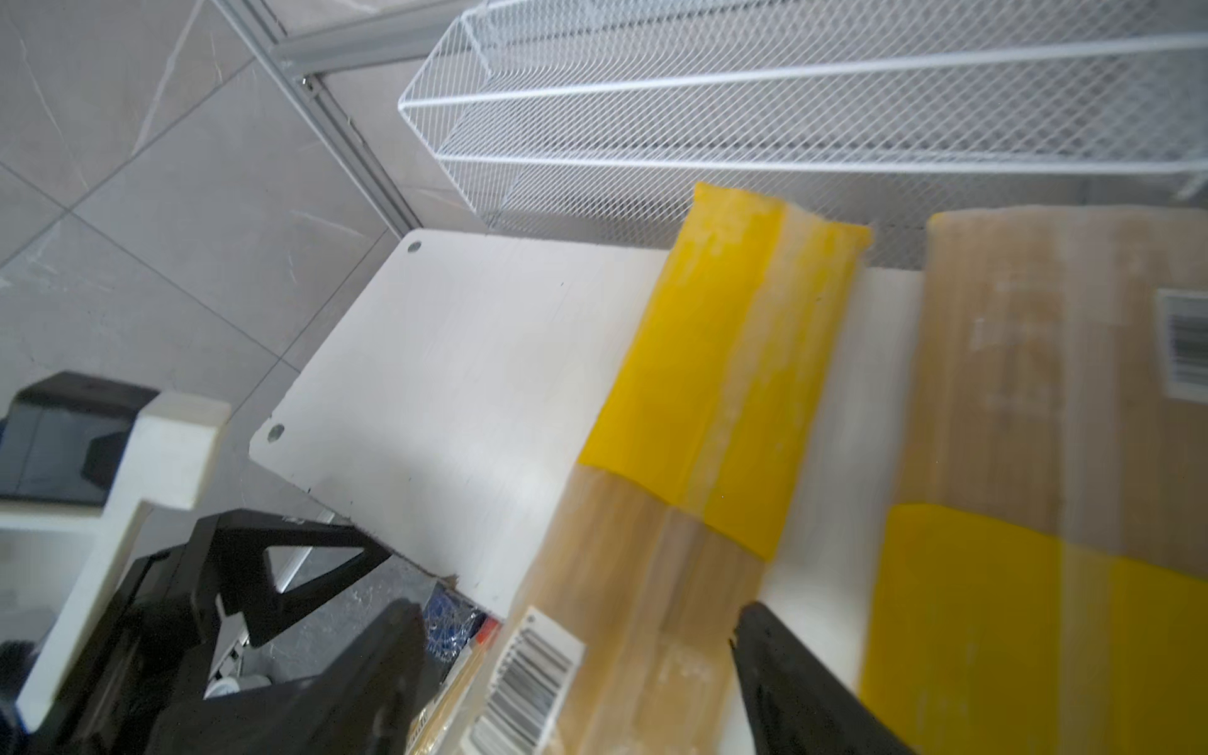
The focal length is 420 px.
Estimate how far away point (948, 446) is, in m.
0.132
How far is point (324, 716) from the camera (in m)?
0.060
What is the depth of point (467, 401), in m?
0.238
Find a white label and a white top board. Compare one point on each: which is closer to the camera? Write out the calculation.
White label: at (543, 654), depth: about 12.7 cm
White top board: at (438, 410), depth: about 24.1 cm
Depths: 12.7 < 24.1
Answer: white label
